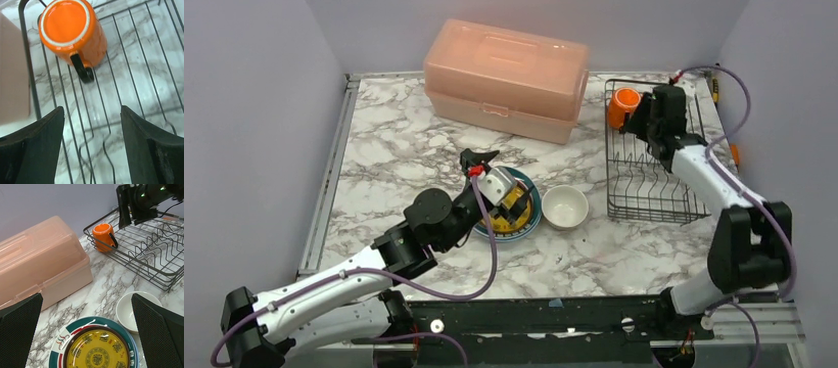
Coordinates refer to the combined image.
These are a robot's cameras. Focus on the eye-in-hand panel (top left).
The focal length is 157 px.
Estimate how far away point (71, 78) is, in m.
0.314
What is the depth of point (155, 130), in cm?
8.6
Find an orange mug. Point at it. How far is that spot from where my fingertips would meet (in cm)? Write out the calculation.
Where the fingertips would meet: at (92, 109), depth ≈ 14.9 cm
Orange mug: at (72, 26), depth ≈ 20.4 cm
Ahead = object depth - fingertip depth = 20.4 - 14.9 = 5.5 cm
Right of the fingertips ≈ -2.7 cm
Down from the fingertips ≈ -10.2 cm
Distance = sqrt(ahead^2 + right^2 + down^2) = sqrt(5.5^2 + (-2.7)^2 + (-10.2)^2) = 11.9 cm
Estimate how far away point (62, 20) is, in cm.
20.8
